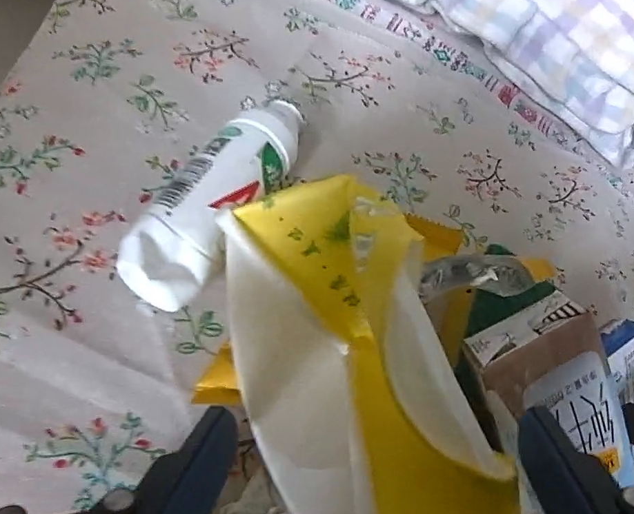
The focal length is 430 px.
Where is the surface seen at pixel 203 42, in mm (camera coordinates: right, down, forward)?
(-75, -137, 240)

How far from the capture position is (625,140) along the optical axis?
30.5 centimetres

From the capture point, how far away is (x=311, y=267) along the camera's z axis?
115mm

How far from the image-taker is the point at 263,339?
0.120 metres

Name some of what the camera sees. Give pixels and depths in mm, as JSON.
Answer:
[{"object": "white plastic bottle", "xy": [207, 208], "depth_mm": 159}, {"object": "light blue carton", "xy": [588, 413], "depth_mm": 127}, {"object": "floral bedspread", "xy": [48, 297], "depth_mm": 153}]

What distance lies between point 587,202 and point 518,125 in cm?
8.8

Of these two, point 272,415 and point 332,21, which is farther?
point 332,21

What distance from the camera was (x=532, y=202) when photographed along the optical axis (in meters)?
0.283

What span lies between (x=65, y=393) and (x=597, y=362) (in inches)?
7.93

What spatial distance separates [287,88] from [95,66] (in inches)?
4.71

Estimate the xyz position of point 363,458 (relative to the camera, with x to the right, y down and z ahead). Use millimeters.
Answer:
(10, 49, 95)

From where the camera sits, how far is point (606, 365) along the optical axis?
0.125 meters

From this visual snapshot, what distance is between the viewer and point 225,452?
0.096m

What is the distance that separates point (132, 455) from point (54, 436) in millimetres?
33

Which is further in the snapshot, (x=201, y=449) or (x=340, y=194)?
(x=340, y=194)

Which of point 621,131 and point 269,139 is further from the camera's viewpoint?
point 621,131

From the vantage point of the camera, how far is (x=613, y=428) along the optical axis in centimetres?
12.6

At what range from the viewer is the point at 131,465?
0.137 m
